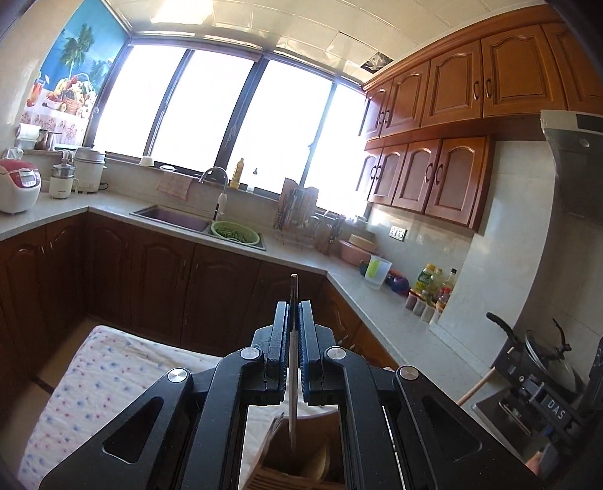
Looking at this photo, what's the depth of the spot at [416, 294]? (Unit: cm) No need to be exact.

Approx. 104 cm

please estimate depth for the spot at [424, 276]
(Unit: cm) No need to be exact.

Approx. 119 cm

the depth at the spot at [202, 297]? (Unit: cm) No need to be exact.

Approx. 119 cm

